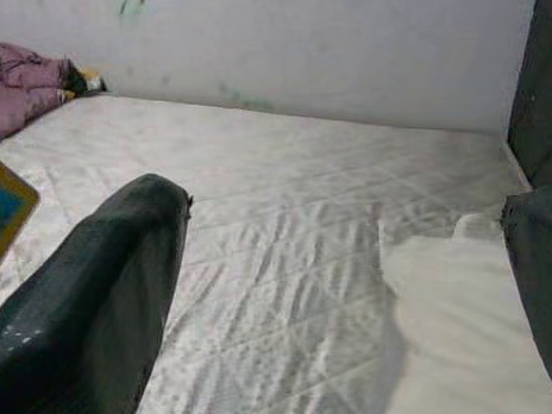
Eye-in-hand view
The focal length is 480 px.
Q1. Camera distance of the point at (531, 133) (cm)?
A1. ~107.3 cm

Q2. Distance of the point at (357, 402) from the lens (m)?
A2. ~0.575 m

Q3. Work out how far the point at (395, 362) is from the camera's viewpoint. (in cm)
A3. ~48.8 cm

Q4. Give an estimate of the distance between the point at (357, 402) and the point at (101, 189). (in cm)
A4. ~68.9 cm

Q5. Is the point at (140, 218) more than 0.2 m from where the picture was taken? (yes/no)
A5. No

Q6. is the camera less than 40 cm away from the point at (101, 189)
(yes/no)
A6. No

